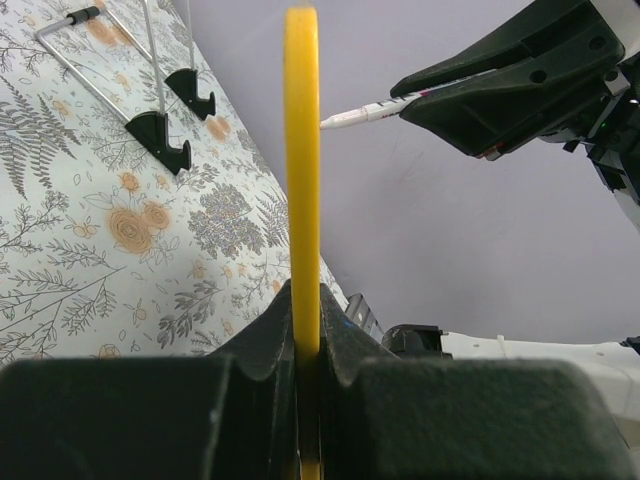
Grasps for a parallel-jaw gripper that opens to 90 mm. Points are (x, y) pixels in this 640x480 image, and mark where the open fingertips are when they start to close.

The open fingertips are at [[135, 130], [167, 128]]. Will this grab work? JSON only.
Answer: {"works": true}

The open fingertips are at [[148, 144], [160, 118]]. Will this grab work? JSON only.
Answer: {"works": true}

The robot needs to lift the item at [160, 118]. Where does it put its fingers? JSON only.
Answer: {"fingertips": [[141, 145], [174, 141]]}

